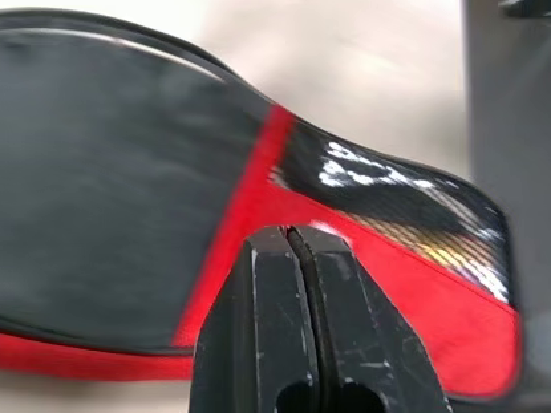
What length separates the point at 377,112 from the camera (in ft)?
1.047

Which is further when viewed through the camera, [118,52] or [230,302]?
[118,52]

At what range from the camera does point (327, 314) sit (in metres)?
0.067

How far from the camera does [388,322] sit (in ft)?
0.226

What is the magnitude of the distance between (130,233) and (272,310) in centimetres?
12.1

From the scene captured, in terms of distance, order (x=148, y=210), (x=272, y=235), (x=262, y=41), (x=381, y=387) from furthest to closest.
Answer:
1. (x=262, y=41)
2. (x=148, y=210)
3. (x=272, y=235)
4. (x=381, y=387)

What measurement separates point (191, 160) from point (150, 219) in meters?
0.040

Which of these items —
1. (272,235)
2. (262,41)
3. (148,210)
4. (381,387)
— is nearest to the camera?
(381,387)

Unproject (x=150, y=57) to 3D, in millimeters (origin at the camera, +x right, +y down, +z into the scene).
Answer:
(-59, -70, 243)

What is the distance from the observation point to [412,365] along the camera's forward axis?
0.208ft

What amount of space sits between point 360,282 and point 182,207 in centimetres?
12.4

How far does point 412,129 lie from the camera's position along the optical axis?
0.316m

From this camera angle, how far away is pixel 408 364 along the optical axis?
0.208 ft

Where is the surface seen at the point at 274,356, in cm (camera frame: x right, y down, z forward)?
(0.0, 1.7, 6.1)

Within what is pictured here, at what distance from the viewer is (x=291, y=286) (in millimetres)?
71

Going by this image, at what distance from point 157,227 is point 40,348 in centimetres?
5.5

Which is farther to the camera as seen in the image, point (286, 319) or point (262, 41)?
point (262, 41)

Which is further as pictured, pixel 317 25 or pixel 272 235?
pixel 317 25

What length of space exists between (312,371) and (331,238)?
3.0 centimetres

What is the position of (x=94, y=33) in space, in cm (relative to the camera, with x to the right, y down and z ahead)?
(-8.4, -8.0, 23.7)

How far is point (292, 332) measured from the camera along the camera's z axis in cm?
6.4

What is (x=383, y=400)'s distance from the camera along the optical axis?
5.8cm

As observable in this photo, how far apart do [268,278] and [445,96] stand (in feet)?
1.020
